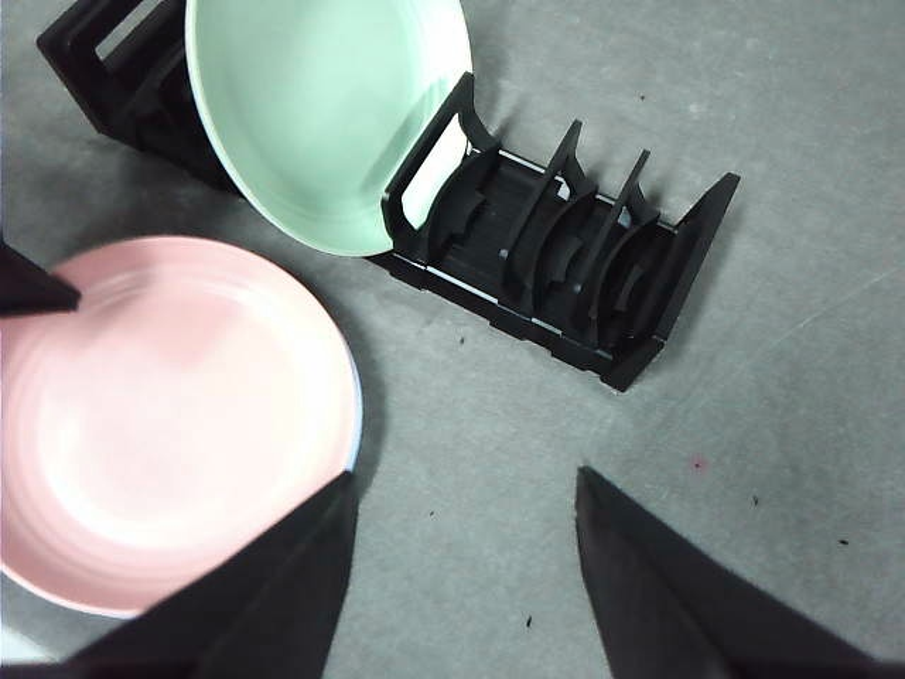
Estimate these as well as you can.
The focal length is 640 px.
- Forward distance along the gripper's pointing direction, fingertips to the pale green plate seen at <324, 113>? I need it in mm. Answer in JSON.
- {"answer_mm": 295}
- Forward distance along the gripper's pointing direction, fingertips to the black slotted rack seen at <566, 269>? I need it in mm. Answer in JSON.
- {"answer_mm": 292}
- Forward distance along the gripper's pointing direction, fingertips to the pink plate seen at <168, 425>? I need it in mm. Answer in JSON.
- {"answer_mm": 217}
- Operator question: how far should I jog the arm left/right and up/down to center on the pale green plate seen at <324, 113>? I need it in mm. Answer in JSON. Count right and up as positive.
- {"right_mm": -82, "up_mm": 59}
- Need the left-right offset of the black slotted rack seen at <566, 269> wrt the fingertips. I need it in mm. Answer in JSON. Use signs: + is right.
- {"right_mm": 66}
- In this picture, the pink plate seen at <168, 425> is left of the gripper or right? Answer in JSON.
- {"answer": "left"}
